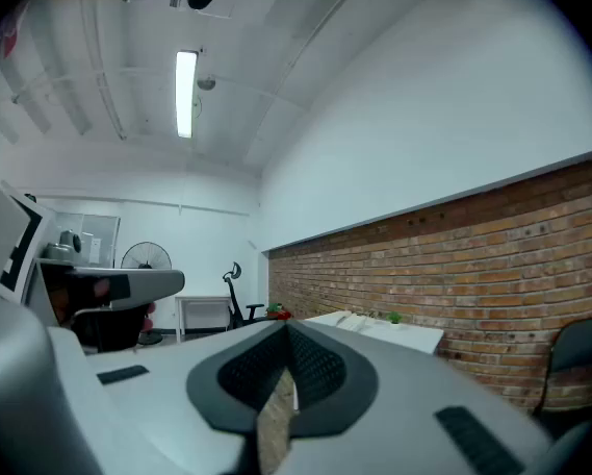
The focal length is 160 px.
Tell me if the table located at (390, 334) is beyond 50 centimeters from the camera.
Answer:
yes
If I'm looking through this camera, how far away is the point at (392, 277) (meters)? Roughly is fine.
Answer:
Its depth is about 0.91 meters.
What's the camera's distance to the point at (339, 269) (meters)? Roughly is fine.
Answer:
The camera is 1.32 meters from the point at (339, 269).
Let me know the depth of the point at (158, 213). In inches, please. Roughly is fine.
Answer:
Close to 77 inches.
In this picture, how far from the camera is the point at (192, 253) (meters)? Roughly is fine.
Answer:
Approximately 2.15 meters.
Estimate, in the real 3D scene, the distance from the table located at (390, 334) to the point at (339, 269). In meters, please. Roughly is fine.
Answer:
Looks like 0.69 meters.
